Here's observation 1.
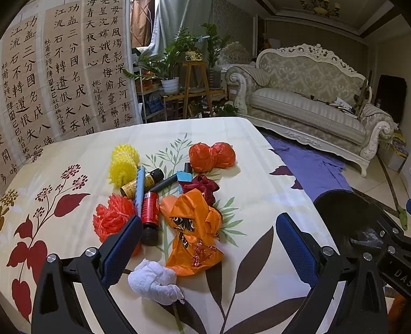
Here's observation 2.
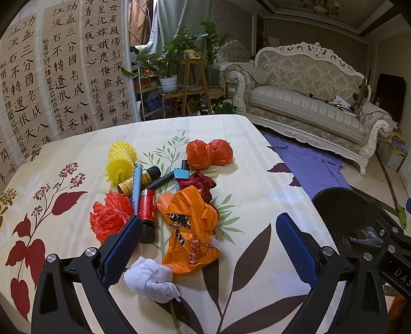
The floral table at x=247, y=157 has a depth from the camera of 295 millimeters.
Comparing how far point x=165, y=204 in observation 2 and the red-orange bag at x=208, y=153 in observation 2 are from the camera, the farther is the red-orange bag at x=208, y=153 in observation 2.
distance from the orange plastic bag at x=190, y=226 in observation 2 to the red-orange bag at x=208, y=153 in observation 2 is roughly 140 millimeters
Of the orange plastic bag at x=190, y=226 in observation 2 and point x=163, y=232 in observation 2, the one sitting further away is point x=163, y=232 in observation 2.
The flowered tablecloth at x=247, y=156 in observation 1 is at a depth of 305 millimeters.
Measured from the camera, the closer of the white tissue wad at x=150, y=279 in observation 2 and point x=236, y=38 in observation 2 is the white tissue wad at x=150, y=279 in observation 2.
